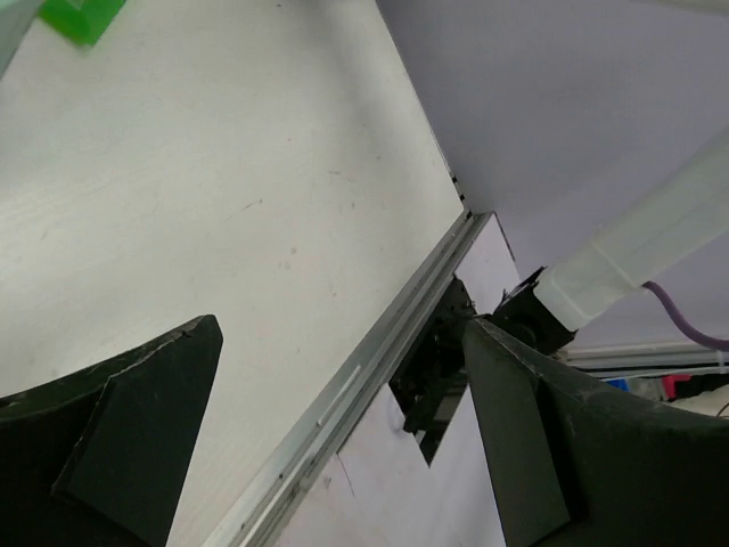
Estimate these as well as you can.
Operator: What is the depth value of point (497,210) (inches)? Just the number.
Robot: 27.7
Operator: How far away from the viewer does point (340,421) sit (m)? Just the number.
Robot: 0.379
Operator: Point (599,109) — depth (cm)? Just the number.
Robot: 56.9
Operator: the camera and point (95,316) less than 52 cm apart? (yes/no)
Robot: Yes.
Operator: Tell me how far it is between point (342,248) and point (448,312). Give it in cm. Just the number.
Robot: 18.3
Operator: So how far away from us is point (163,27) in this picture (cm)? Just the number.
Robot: 31.4
